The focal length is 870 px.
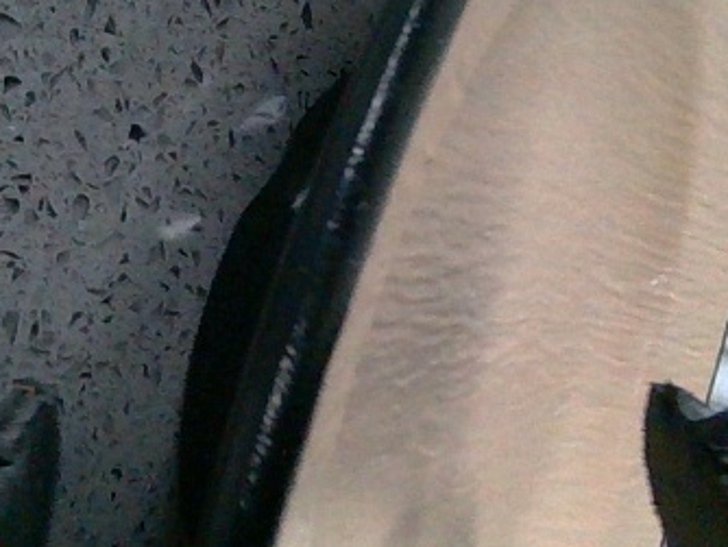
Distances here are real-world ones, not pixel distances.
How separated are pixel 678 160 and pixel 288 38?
0.122 metres

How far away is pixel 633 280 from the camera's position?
0.731ft

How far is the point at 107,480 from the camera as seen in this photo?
0.115 m

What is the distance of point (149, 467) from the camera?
0.401ft

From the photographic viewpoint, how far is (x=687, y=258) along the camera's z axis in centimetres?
23.0

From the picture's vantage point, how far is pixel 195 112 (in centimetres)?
11.3

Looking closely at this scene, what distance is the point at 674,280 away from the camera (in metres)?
0.230

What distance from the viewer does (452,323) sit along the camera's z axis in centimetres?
15.2

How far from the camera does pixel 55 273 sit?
9.8cm

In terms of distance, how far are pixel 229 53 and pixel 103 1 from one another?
0.025 metres

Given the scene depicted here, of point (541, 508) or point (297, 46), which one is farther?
point (541, 508)

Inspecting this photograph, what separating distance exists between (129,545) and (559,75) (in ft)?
0.348

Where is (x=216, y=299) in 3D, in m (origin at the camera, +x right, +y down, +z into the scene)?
(-0.022, 0.004, 0.126)

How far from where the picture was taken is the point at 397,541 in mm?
154

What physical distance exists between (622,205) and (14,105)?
155mm

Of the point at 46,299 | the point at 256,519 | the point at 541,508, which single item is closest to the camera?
the point at 256,519

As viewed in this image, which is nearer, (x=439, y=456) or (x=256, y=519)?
(x=256, y=519)

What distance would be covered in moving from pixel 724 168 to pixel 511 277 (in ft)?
0.276

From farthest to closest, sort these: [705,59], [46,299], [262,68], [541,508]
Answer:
[541,508]
[705,59]
[262,68]
[46,299]

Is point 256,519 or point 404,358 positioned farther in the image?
point 404,358

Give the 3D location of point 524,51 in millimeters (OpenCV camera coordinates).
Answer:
(26, -36, 142)

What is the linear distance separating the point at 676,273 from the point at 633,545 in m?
0.070

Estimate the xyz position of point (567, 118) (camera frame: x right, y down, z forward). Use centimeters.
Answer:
(3.8, -3.0, 16.9)
